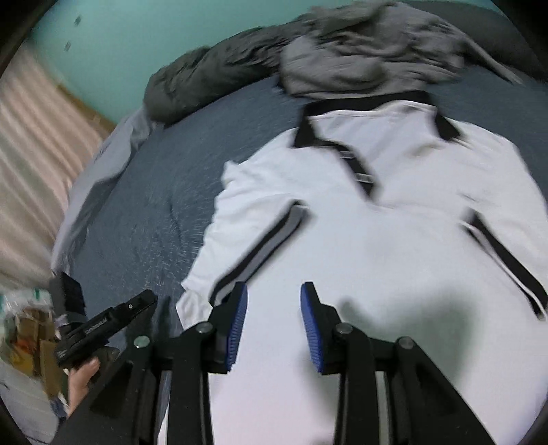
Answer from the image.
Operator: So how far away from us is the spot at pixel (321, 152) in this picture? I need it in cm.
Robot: 26.2
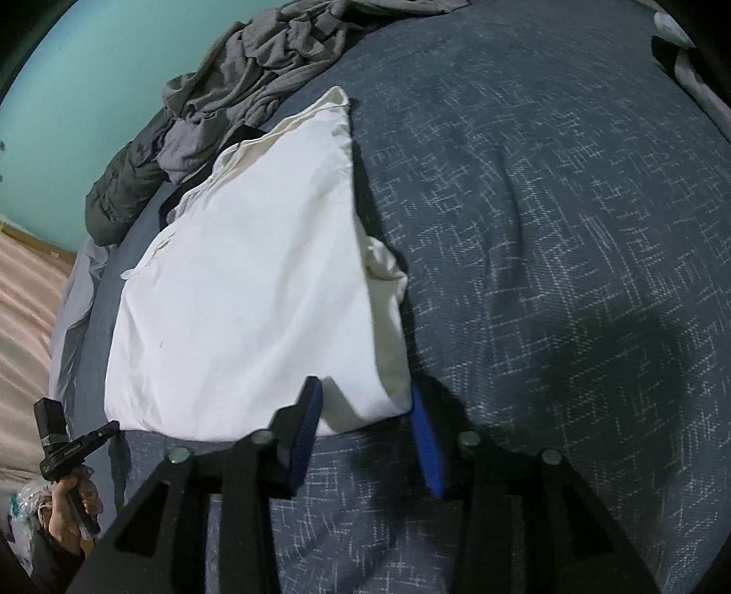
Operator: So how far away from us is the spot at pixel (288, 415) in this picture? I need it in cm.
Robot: 9.0
